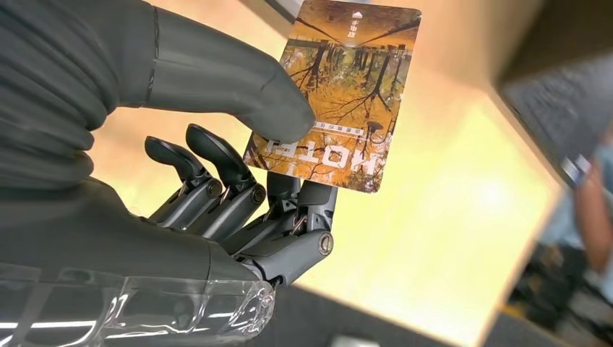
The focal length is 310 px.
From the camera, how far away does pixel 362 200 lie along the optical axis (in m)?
0.282

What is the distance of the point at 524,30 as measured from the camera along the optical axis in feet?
1.074

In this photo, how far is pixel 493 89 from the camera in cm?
32.5
